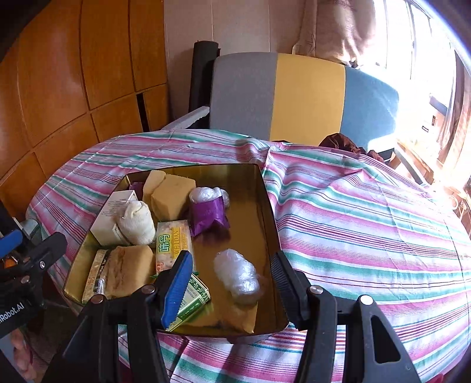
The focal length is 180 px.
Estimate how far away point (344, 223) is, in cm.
28.6
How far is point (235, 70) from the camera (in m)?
0.815
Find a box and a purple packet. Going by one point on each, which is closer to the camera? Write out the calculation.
Box: at (105, 229), depth ≈ 21.7 cm
Purple packet: at (206, 214), depth ≈ 26.6 cm
Depths: 21.7 < 26.6
Answer: box
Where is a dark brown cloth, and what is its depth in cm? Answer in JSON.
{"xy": [336, 141], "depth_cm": 59.6}
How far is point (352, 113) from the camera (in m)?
0.703
